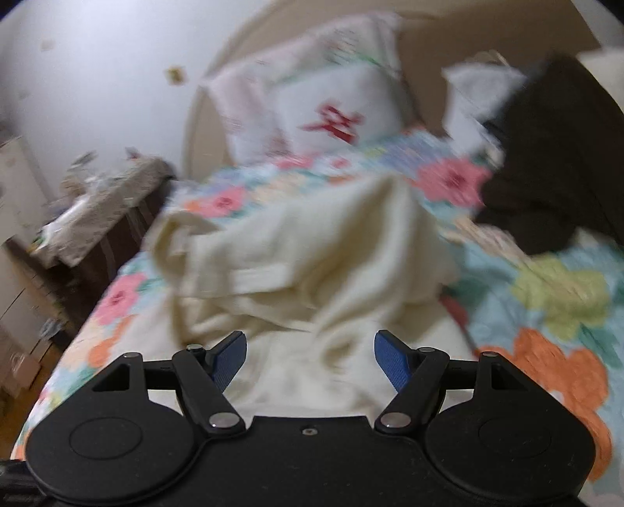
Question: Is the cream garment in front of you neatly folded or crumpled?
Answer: Crumpled in a heap

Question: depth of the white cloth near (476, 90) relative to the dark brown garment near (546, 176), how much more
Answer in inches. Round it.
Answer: Around 8in

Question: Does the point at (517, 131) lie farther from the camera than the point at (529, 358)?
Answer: Yes

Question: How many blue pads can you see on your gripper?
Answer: Two blue pads

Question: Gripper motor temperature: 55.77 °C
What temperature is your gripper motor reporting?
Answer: My gripper motor is reporting 55.77 °C.

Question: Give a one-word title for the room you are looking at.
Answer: Bedroom

